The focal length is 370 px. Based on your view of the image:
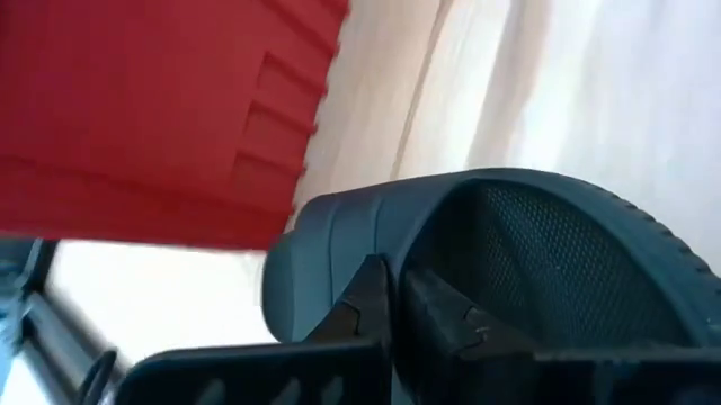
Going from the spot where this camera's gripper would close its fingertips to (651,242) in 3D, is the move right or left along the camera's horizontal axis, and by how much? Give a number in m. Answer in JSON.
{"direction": "right", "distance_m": 0.069}

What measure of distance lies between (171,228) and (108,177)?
4.6 cm

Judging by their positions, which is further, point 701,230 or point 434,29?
point 434,29

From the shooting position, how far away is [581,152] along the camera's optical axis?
6.96 inches

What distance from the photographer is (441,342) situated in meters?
0.06

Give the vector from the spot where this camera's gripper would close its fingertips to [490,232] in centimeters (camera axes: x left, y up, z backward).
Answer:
(-3.2, 1.0, -1.0)

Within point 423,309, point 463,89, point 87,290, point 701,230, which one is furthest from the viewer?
point 87,290

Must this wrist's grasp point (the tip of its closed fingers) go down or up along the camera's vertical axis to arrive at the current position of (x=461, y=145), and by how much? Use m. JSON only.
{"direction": "up", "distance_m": 0.054}

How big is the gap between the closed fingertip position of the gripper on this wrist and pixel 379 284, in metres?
0.03

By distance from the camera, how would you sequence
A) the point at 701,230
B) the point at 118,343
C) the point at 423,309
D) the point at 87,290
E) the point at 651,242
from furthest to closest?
the point at 87,290 > the point at 118,343 > the point at 701,230 > the point at 651,242 > the point at 423,309

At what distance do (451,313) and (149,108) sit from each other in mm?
180

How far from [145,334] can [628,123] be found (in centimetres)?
40.3

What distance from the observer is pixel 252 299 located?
27.3 centimetres

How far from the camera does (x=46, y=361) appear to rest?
0.44m

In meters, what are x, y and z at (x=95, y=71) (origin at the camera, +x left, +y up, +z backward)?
(0.119, 0.060, -0.160)

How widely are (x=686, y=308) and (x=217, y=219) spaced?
221 mm

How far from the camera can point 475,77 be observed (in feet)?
0.69

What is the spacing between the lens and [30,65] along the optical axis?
143 mm

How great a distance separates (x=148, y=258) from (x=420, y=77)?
30.9 centimetres

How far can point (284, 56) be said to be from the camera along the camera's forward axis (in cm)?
23.5

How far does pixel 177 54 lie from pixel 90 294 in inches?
14.09

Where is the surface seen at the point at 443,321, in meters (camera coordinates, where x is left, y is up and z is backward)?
(-0.015, -0.021, -0.066)

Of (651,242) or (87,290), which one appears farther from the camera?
(87,290)

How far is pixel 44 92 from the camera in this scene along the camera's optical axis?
14.8 cm

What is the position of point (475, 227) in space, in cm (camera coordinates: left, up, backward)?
(-3.7, -0.7, -12.1)

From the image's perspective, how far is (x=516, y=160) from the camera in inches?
7.55
